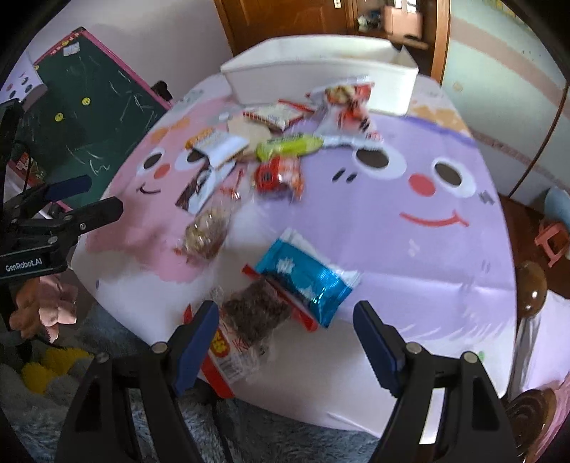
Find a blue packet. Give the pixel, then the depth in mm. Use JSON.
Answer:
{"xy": [306, 281], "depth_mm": 156}

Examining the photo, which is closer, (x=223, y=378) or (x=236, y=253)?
(x=223, y=378)

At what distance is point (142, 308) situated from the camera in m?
0.192

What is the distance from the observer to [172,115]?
0.399m

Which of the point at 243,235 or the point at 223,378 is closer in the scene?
the point at 223,378

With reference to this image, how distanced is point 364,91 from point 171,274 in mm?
302

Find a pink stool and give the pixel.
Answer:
(552, 239)

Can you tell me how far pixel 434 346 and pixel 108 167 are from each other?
31.44 inches

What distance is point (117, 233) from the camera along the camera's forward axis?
0.253 m

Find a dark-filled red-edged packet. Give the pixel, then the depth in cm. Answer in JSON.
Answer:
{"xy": [249, 321], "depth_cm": 14.7}

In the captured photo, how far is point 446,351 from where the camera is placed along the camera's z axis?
128 mm

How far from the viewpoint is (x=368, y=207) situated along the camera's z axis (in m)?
0.199

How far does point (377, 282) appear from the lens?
16.7 centimetres

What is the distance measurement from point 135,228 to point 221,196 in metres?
0.140

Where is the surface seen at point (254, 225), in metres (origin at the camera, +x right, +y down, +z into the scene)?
(-0.030, -0.020, 0.212)

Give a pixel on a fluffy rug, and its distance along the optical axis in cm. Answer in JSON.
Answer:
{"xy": [249, 427], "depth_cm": 13.0}

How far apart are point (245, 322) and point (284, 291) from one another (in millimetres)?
37

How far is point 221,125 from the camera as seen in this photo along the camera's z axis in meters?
0.318

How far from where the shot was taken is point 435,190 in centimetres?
19.4

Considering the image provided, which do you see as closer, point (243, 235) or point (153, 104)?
point (243, 235)

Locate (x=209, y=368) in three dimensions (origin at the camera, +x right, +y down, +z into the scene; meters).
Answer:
(-0.051, 0.083, 0.124)
